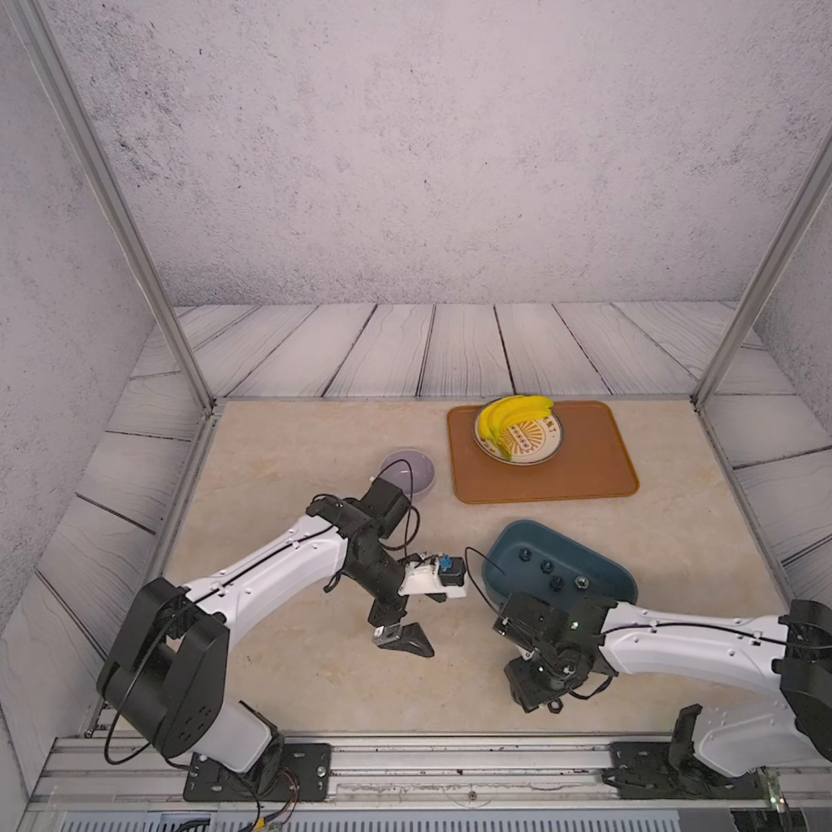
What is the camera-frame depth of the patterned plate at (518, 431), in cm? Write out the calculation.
Edge pixels: (518, 395), (518, 467)
Real size ≈ 15.9 cm
Size in pixels = 467 − 395 = 72 px
Focal length ≈ 520 px
Depth = focal length × real size ÷ size in pixels = 520 × 15.9 ÷ 72 = 114.8 cm
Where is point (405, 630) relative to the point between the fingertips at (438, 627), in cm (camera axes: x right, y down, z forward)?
-4.5, -2.5, -8.0
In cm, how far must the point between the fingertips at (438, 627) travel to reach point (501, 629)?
11.7
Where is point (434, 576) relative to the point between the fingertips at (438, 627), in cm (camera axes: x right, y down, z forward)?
-0.7, -9.7, -8.4
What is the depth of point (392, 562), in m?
0.714
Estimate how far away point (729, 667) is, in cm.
48.0
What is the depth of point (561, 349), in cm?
116.8
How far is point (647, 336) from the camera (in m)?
1.142
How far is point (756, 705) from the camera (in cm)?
56.4
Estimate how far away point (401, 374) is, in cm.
121.3
